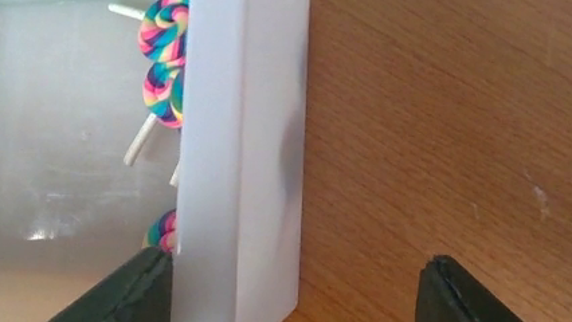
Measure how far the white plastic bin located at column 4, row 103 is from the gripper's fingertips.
I estimate 15.4 cm.
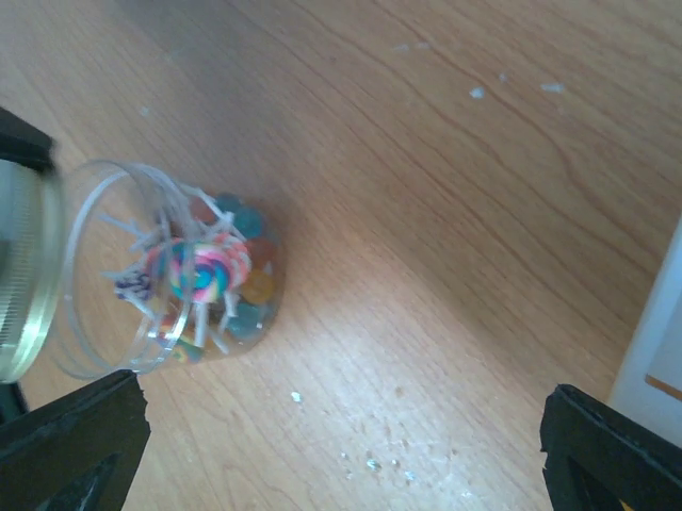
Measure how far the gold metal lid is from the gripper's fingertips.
I estimate 11.0 cm.
